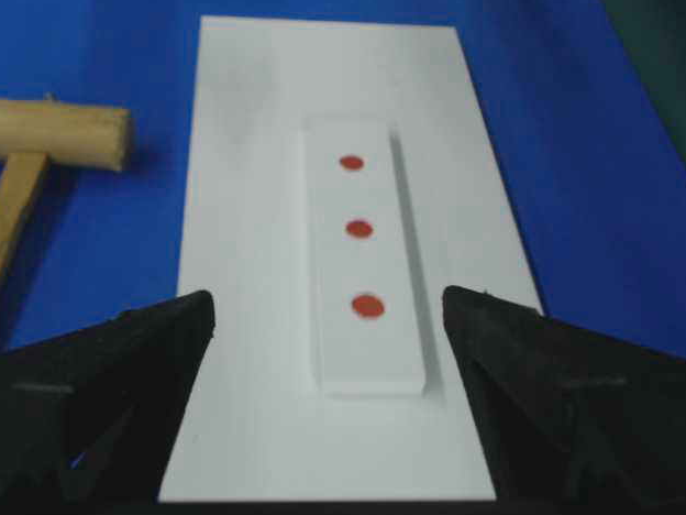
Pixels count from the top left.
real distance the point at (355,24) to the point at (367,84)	7.8 centimeters
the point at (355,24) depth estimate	61.6 centimeters
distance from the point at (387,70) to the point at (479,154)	11.4 centimeters
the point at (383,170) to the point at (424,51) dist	17.3 centimeters
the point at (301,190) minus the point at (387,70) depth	-8.9 centimeters
